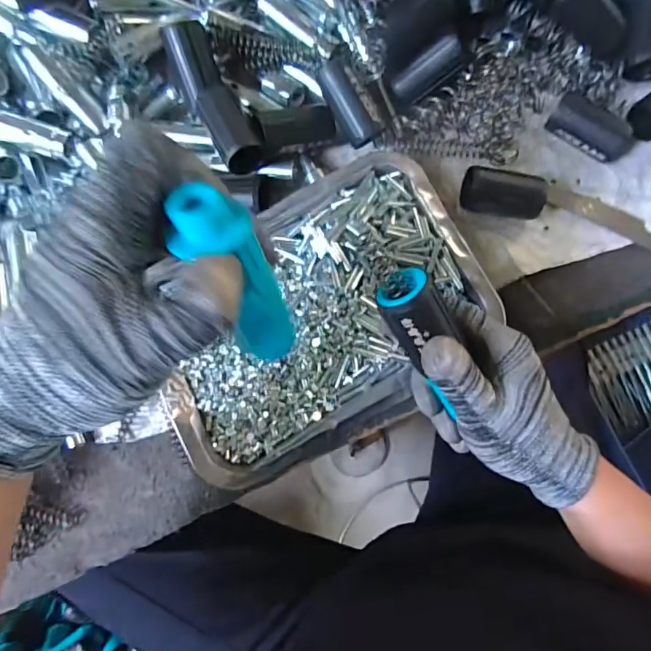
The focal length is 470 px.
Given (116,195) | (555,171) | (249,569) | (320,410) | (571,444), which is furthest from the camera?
(249,569)

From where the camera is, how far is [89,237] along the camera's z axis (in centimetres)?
17.2

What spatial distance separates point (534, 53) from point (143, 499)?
0.488m

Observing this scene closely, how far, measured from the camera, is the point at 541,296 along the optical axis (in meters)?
0.370

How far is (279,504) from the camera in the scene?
933 mm

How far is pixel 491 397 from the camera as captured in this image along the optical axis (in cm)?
25.3

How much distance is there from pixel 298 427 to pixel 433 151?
9.91 inches

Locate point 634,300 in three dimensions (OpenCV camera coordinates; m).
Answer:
(0.255, -0.021, 0.368)

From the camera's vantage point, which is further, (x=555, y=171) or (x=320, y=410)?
(x=555, y=171)

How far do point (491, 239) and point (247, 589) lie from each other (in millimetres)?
408

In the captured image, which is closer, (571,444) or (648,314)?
(571,444)

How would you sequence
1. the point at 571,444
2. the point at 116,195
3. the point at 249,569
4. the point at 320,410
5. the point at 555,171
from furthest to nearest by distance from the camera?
the point at 249,569 > the point at 555,171 > the point at 320,410 > the point at 571,444 > the point at 116,195

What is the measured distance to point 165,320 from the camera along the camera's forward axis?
17.0cm

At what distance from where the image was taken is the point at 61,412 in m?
0.185

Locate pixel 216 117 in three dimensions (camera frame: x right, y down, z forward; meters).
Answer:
(-0.080, -0.155, 0.367)

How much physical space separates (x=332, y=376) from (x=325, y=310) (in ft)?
0.166

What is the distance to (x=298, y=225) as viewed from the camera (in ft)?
1.246

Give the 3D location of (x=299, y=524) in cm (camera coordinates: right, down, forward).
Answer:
(-4.7, 38.6, 91.0)

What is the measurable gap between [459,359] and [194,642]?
40.9 centimetres

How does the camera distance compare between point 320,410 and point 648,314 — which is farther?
point 648,314

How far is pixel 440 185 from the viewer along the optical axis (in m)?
0.394

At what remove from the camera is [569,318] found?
367 mm

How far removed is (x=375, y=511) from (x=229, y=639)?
0.457 meters
